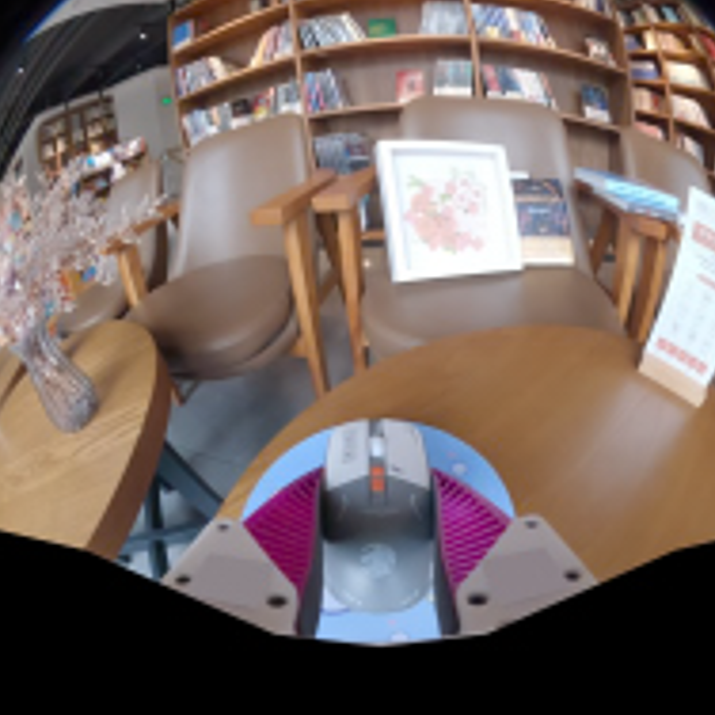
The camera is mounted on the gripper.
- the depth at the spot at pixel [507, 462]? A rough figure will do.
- Somewhere near 24cm.
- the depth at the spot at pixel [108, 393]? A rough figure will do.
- Somewhere near 36cm.
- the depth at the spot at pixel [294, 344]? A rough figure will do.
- Somewhere near 74cm.
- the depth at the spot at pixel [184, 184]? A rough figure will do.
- Somewhere near 85cm.
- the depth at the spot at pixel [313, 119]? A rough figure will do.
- Somewhere near 145cm.
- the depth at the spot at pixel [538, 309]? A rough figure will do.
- Somewhere near 52cm.
